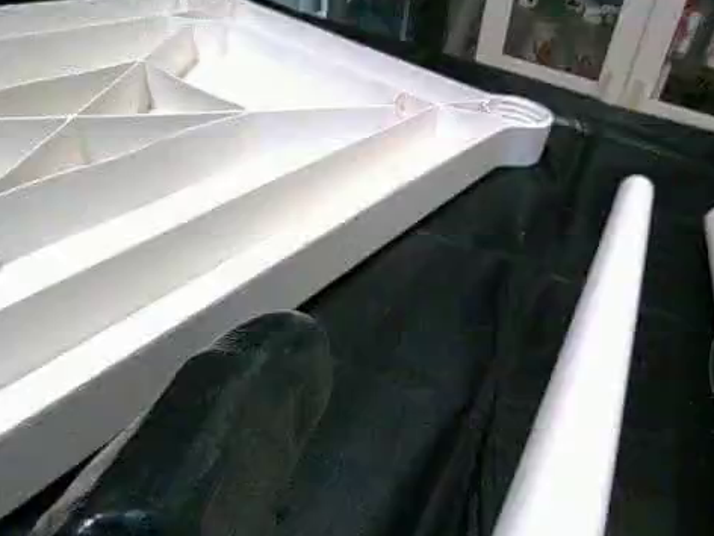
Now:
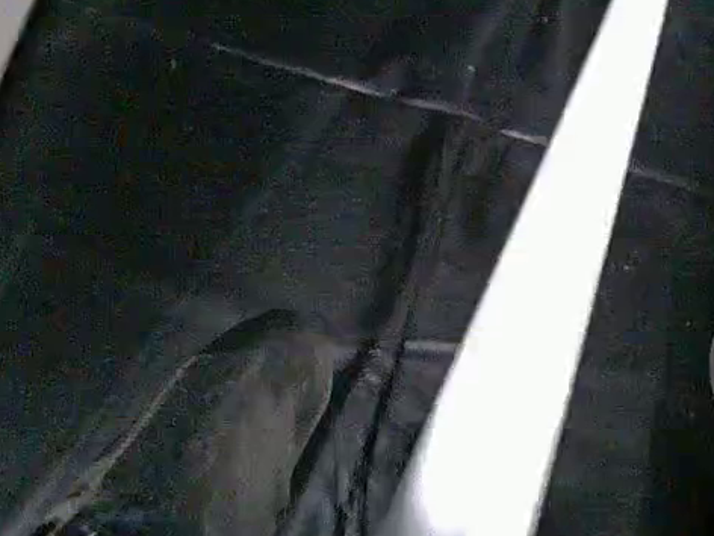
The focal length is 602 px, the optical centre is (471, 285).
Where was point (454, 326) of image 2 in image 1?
[529, 390]
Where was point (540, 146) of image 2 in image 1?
[575, 285]
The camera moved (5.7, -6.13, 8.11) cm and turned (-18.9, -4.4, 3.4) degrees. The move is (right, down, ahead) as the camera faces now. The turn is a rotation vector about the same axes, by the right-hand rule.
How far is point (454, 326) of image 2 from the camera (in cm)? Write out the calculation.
In image 1: (529, 390)
Lens distortion: small
With the camera's turn undone = (529, 390) rotated by (18.9, 4.4, -3.4) degrees = (577, 185)
Shift in y = 185 - 326 = -141 px
Pixels from centre = 185 - 285 = -100 px
Depth = (focal length · move down - pixels from centre · move ahead) / shift = (602 · (-6.13) - (-100) · 8.11) / (-141) = (-3690.26 - (-811)) / (-141) = -2879.26 / (-141) = 20.4 cm
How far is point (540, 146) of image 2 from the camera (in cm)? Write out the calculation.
In image 1: (575, 285)
Lens distortion: small
With the camera's turn undone = (575, 285) rotated by (18.9, 4.4, -3.4) degrees = (625, 69)
Shift in x = 625 - 540 = 85 px
Pixels from centre = 625 - 471 = 154 px
Depth = (focal length · move right - pixels from centre · move ahead) / shift = (602 · 5.7 - 154 · 8.11) / 85 = (3431.4 - 1248.94) / 85 = 2182.46 / 85 = 25.7 cm
